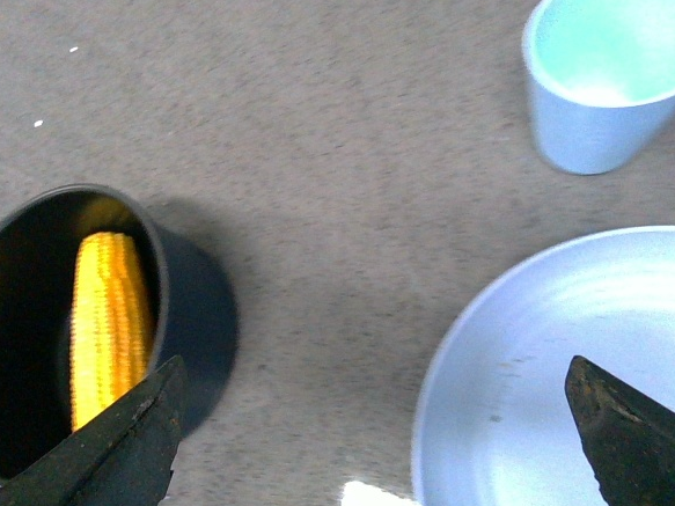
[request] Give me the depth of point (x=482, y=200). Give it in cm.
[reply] It's roughly 28.4cm from the lens.
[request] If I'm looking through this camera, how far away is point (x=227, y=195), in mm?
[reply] Its depth is about 349mm.
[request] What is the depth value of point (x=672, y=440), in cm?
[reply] Maybe 7.5cm.
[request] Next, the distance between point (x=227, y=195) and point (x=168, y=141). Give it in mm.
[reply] About 86mm.
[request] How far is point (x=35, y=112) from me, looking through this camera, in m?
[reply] Estimated at 0.460m.
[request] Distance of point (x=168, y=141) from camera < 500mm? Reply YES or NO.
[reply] YES
